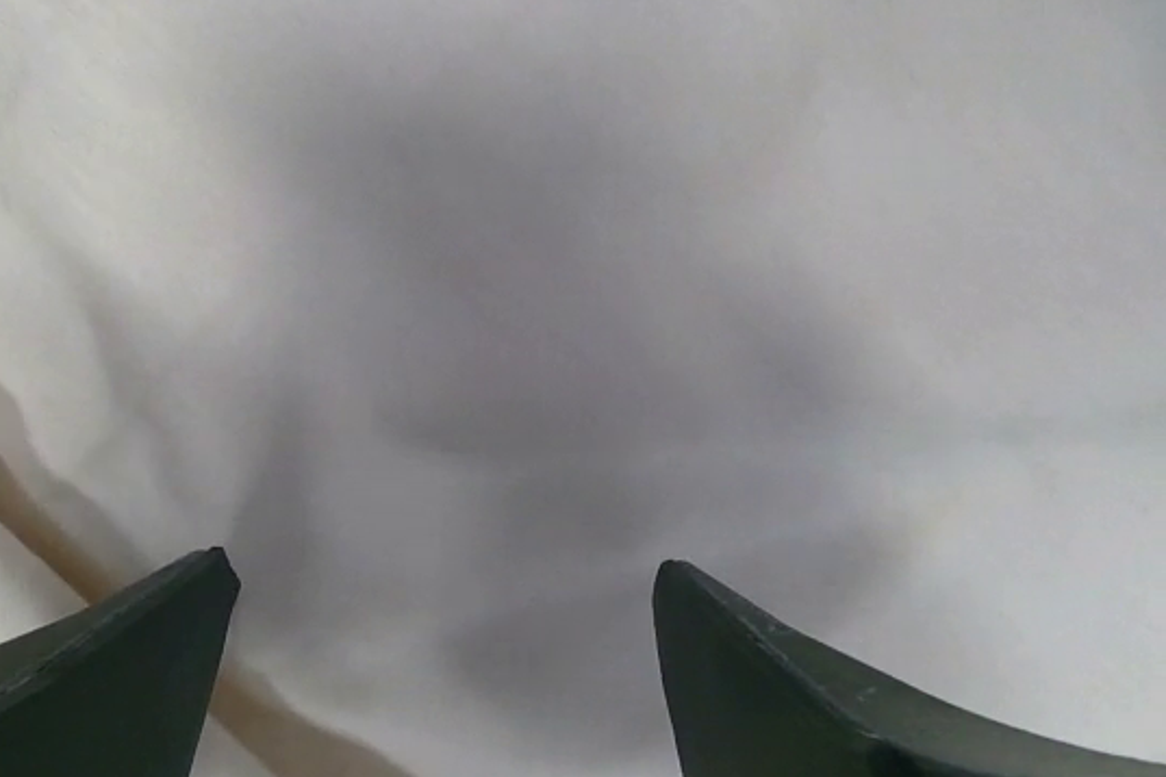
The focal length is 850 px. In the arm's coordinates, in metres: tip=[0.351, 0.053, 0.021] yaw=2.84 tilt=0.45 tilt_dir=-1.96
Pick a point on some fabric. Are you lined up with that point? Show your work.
Fabric: at (463, 285)
Spot straight below the gripper: (439, 544)
Gap right in the image ≈ 0.005 m
Gap up in the image ≈ 0.049 m
Image right, in the arm's axes = (cos(yaw), sin(yaw)) = (cos(2.84), sin(2.84)) = (-0.955, 0.297)
Image up, in the arm's axes = (-sin(yaw), cos(yaw)) = (-0.297, -0.955)
Move = gap right * image right + gap up * image up = 0.005 * (-0.955, 0.297) + 0.049 * (-0.297, -0.955) = (-0.019, -0.045) m
New position = tip + move = (0.351, 0.053) + (-0.019, -0.045) = (0.332, 0.008) m
Distance to move = sqrt((-0.019)^2 + (-0.045)^2) = 0.049 m
Lined up (within 0.02 m)? 0.049 >= 0.02, so no
